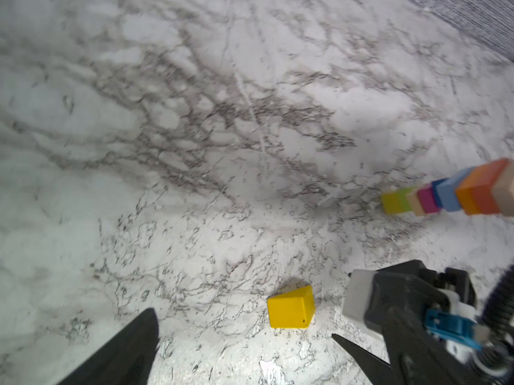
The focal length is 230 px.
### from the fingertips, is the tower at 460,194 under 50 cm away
yes

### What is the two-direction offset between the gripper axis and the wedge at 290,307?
right 2.4 cm; down 12.4 cm

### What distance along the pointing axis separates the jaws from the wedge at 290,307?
10.4 cm

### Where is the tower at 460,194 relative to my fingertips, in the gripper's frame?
right 19.9 cm; down 2.3 cm; forward 14.9 cm

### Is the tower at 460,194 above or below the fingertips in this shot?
above

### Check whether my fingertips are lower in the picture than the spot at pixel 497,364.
no

